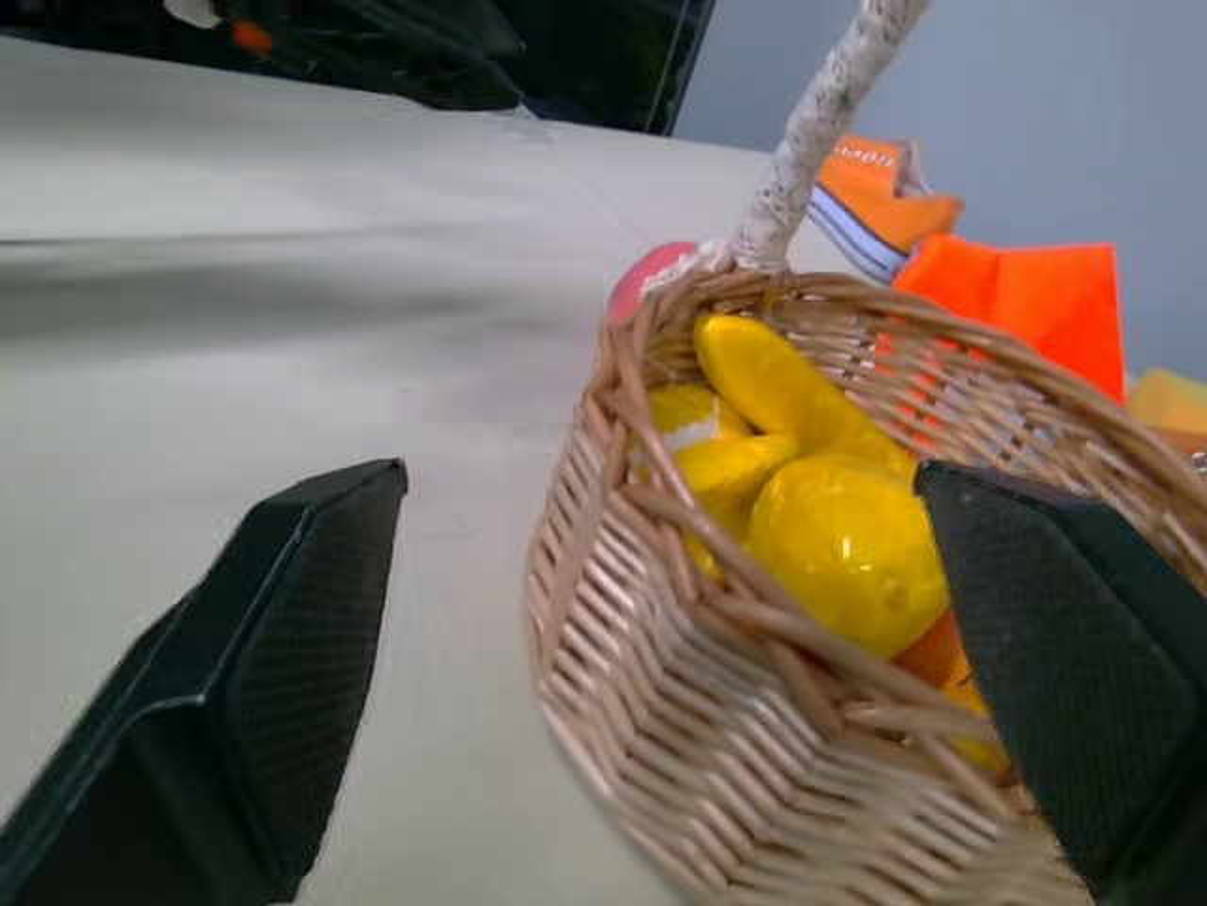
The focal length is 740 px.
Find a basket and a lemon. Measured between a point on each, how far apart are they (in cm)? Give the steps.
Basket: at (785, 769), depth ~ 15.2 cm
Lemon: at (840, 527), depth ~ 18.8 cm
Offset across the image ~ 5.2 cm
Depth offset = 18.8 - 15.2 = 3.6 cm
Total distance = sqrt(offset across the image**2 + depth offset**2) = sqrt(5.2**2 + 3.6**2) = 6.3 cm
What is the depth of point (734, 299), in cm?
26.2
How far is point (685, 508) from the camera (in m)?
0.153
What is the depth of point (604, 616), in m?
0.182
